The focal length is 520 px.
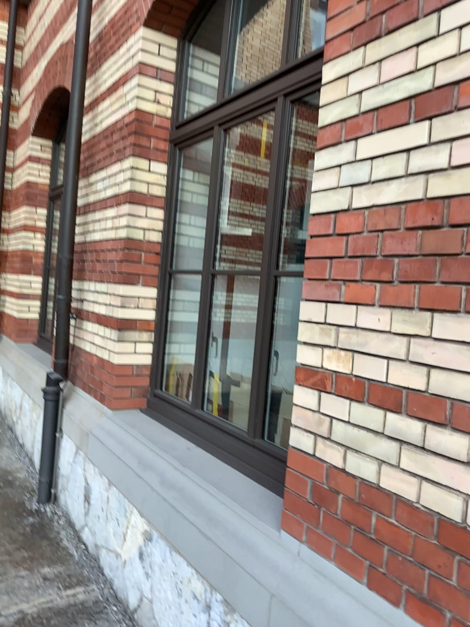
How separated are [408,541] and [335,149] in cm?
115

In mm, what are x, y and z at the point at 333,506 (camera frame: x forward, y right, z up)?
(1562, 298, -603)

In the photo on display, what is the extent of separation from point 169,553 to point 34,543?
1369mm

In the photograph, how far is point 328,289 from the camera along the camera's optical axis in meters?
1.64

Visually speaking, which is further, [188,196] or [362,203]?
[188,196]

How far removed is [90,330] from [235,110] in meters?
1.76

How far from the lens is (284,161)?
90.3 inches

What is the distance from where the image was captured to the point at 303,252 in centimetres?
174

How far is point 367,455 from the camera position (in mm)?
1467

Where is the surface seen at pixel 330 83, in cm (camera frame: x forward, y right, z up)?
(169, 31, 73)

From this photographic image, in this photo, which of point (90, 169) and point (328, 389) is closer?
point (328, 389)

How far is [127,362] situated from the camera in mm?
3273

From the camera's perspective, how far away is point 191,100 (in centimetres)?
336

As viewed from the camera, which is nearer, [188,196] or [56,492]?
[188,196]

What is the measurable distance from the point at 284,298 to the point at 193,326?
1130 mm

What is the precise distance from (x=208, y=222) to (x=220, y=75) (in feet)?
4.06

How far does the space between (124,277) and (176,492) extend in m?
1.50

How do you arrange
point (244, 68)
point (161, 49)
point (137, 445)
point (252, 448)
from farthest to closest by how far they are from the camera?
point (244, 68), point (161, 49), point (137, 445), point (252, 448)

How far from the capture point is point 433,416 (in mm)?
1300

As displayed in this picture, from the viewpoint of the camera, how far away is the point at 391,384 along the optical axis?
1391 mm

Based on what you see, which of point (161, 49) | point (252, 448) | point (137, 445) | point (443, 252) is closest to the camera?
point (443, 252)

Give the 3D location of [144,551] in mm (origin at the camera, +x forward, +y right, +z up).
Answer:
(2486, -430, -1171)

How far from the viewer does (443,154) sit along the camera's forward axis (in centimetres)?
131
